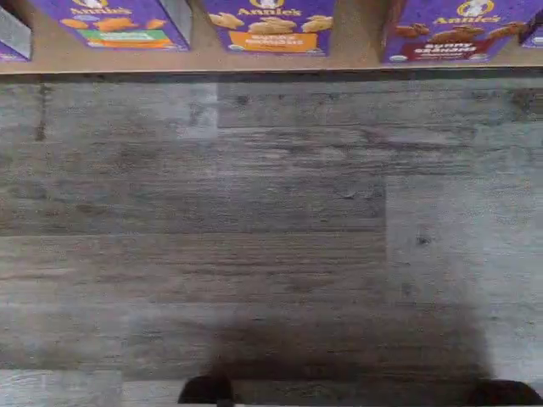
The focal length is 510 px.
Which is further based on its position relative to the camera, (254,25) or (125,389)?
(125,389)

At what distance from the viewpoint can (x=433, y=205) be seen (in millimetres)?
739

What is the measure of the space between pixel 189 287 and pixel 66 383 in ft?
0.76

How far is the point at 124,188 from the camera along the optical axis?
767 mm

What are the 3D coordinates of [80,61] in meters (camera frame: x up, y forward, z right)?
(0.207, 0.705, -0.272)

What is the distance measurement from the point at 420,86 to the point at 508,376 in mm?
431

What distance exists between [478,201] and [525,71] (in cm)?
19.8

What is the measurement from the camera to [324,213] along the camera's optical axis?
2.453 ft

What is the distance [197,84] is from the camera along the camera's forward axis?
76.6cm

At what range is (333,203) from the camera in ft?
2.45

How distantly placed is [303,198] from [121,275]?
29.2 cm

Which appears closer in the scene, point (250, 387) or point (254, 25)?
point (254, 25)

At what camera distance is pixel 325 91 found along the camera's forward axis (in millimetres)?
755

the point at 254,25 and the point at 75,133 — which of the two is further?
the point at 75,133

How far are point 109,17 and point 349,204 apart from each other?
1.299 feet

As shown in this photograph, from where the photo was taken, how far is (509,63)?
0.68 m

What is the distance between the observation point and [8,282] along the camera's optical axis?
772mm

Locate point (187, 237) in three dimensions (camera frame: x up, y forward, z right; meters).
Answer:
(-0.037, 0.758, -0.135)

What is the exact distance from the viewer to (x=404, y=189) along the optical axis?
742 millimetres

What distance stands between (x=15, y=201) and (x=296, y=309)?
452 millimetres

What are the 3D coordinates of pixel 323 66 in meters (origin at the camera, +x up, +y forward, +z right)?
(0.196, 0.689, 0.060)
